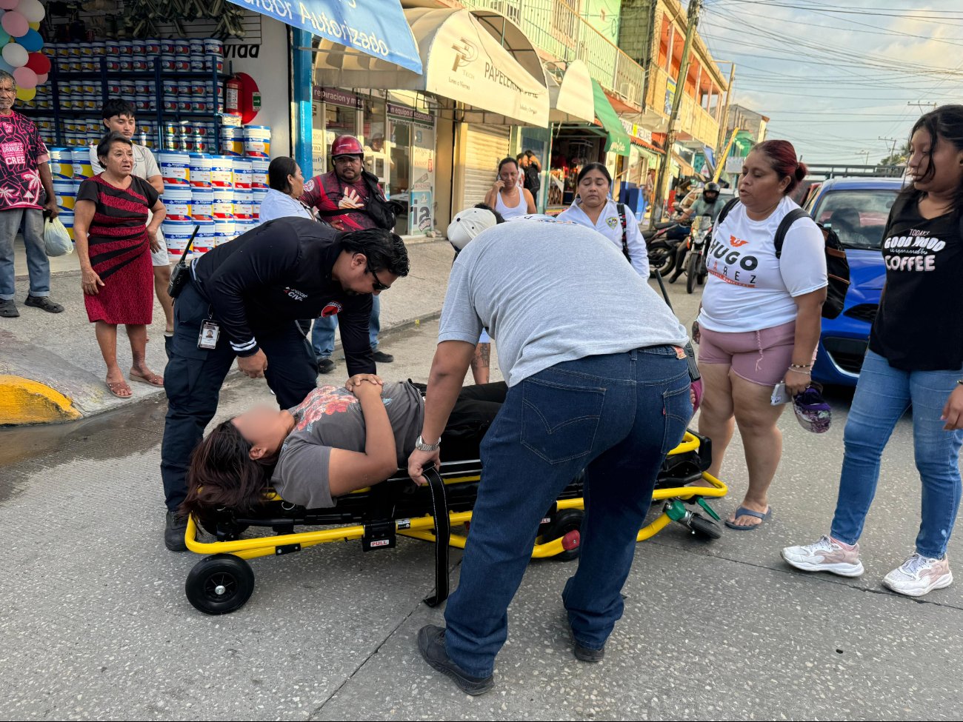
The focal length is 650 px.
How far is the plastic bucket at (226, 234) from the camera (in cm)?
772.7
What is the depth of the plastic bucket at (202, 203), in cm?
743.0
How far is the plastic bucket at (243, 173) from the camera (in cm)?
785.9
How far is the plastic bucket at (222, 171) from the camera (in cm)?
749.2
